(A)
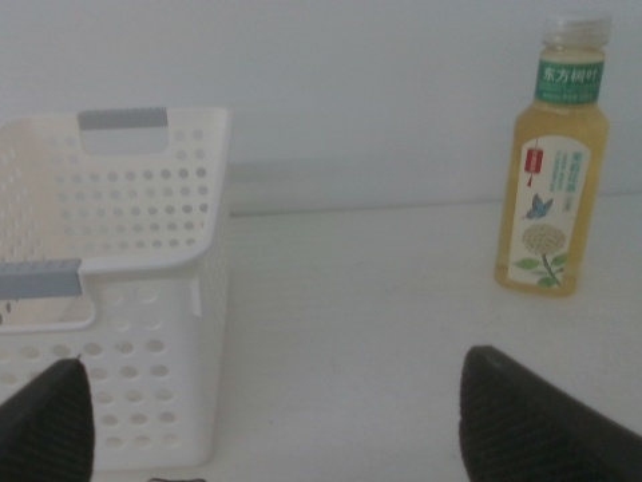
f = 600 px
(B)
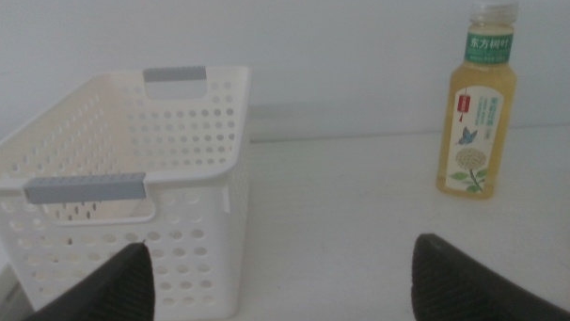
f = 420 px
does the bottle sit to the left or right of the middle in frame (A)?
right

